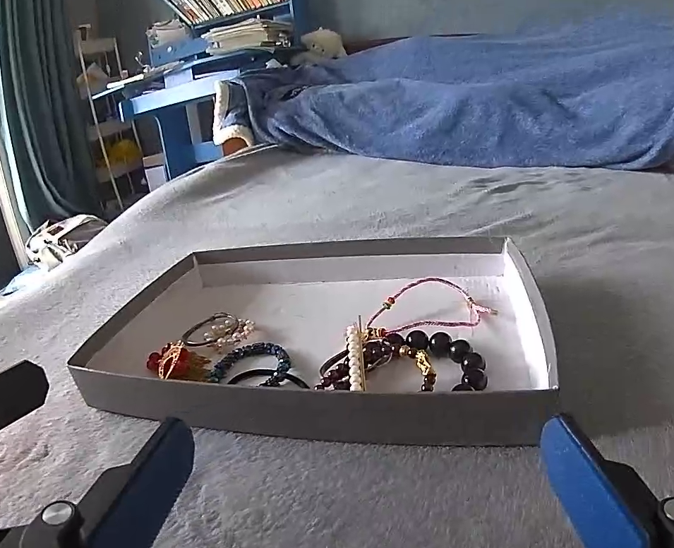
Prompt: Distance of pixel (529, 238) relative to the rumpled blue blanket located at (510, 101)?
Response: 22.6 in.

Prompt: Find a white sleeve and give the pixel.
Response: Not in this picture.

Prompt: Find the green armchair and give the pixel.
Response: Green armchair not visible.

